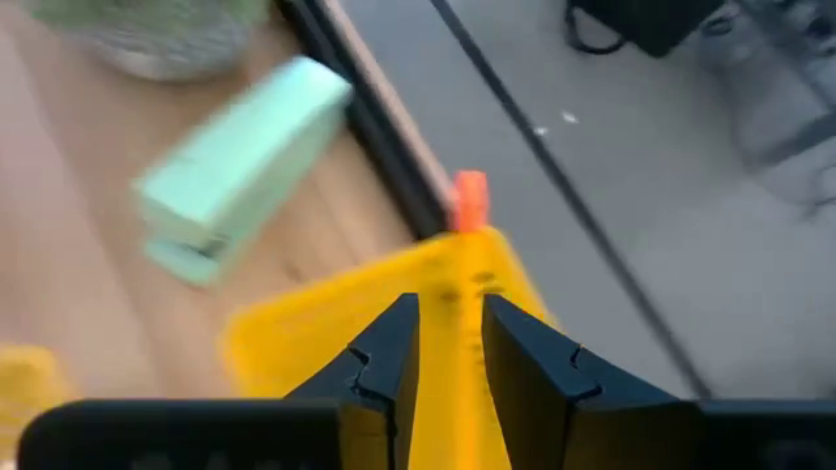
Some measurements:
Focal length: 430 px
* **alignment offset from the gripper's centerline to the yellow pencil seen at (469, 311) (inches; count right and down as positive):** [0.5, 1.5]
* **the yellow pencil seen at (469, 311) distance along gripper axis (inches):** 2.5
